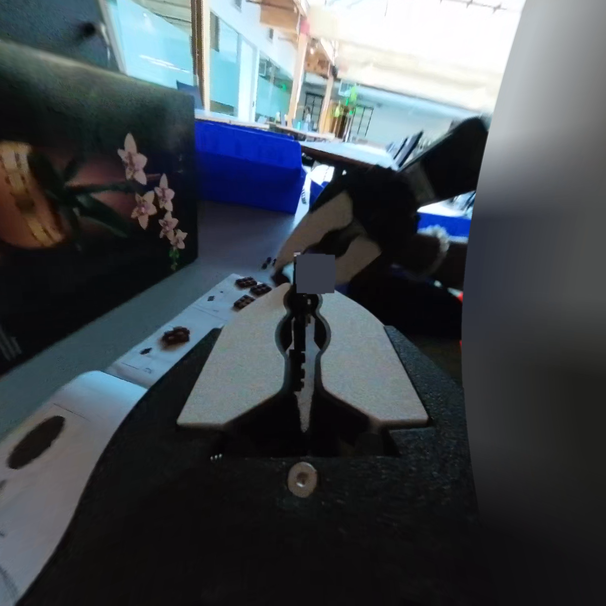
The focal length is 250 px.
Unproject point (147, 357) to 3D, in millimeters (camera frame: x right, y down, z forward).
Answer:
(-133, 46, 217)

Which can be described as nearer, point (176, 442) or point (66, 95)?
point (176, 442)

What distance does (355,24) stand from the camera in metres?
4.780

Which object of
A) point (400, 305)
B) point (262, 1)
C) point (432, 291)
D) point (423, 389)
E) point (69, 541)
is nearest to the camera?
point (69, 541)

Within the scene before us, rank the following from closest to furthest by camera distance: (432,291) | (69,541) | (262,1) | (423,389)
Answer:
(69,541) < (423,389) < (432,291) < (262,1)

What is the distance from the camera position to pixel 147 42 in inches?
151.24

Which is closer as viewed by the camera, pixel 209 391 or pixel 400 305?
pixel 209 391

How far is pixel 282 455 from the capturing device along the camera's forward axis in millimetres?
173

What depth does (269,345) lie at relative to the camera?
0.087m

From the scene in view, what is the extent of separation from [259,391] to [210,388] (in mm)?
14

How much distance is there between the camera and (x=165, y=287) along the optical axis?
11.92 inches

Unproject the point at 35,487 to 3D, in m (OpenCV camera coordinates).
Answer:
(-0.141, 0.097, 0.134)

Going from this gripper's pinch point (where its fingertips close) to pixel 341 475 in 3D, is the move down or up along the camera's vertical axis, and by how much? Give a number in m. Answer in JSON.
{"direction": "down", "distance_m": 0.043}

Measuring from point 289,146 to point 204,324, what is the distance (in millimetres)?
487

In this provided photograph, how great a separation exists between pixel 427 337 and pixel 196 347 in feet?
1.015

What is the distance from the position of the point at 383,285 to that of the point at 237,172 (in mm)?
444

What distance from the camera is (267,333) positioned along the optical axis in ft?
0.305

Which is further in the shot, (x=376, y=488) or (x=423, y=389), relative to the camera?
(x=423, y=389)

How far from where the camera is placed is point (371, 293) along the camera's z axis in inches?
14.05

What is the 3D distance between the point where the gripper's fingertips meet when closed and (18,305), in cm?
20.1

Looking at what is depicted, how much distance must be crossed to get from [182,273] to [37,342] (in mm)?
162

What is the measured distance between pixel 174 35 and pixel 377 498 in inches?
239.35

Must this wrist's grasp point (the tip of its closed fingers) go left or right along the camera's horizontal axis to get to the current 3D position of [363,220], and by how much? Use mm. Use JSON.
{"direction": "right", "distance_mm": 55}

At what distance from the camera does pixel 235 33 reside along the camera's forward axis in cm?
480.0

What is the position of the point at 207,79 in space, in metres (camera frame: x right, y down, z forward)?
(-1.454, -3.422, 3.885)

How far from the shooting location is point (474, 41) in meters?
4.394

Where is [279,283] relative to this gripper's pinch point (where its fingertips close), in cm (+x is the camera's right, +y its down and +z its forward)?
(-2.0, -0.8, 7.1)
